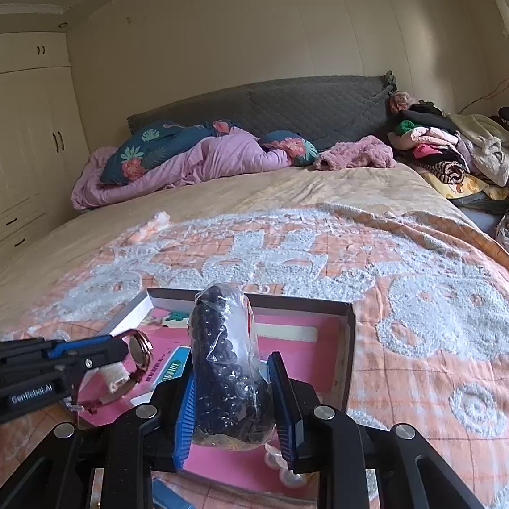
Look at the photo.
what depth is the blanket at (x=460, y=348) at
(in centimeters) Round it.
about 24 cm
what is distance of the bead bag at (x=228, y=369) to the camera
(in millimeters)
about 101 mm
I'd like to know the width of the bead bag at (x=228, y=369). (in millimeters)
about 26 mm
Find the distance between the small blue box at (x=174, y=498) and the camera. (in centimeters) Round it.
about 16 cm
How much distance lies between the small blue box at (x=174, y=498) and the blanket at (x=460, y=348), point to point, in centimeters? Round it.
about 33 cm
